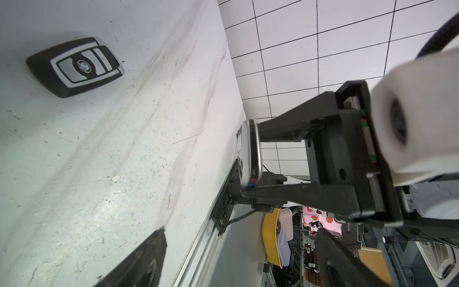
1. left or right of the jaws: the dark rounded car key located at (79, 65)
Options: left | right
left
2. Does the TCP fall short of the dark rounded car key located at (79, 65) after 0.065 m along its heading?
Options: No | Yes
Yes
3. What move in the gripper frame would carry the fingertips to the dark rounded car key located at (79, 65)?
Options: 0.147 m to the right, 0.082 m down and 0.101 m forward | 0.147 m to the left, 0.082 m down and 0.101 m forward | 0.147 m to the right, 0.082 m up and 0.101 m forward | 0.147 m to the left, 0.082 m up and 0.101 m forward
0.147 m to the left, 0.082 m up and 0.101 m forward
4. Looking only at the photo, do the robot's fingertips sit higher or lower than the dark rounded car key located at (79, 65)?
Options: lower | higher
lower
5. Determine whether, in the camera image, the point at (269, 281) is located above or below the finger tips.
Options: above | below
below
